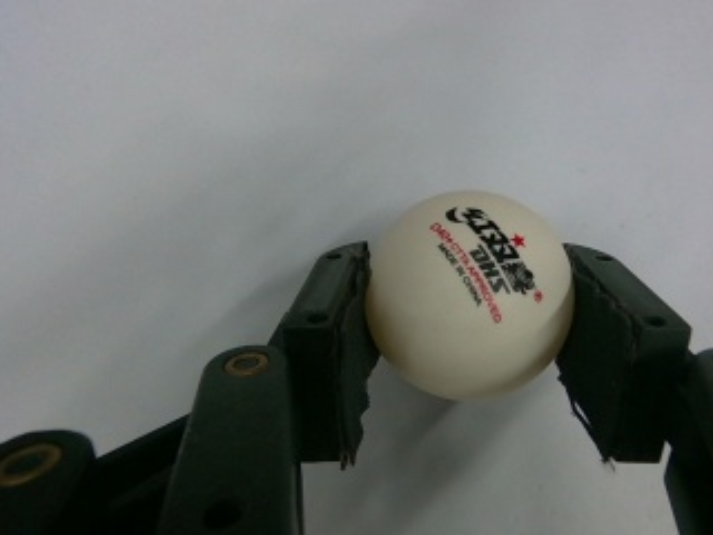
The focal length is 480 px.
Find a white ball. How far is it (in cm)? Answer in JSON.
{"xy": [469, 293], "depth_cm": 6.9}
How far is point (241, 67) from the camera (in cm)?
13.6
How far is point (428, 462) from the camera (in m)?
0.120
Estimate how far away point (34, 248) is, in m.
0.125
